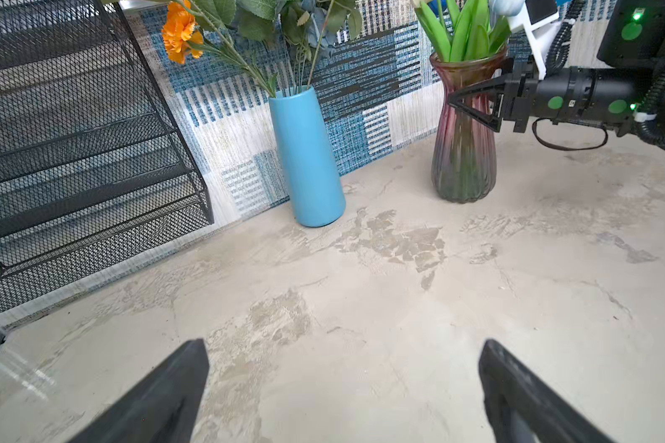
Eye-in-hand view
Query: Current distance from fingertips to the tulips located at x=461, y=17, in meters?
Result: 0.410 m.
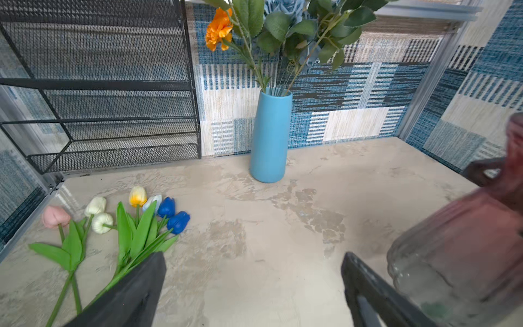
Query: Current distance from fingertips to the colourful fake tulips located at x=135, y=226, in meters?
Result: 0.348 m.
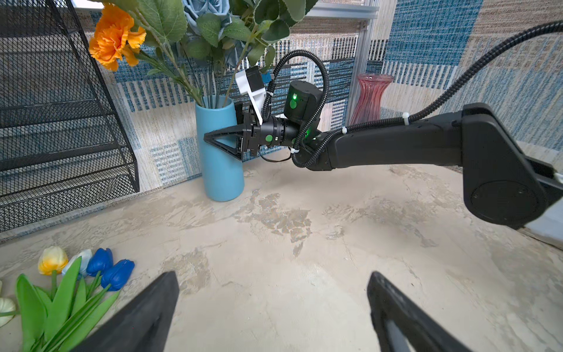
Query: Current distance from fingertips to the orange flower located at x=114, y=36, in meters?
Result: 0.362 m.
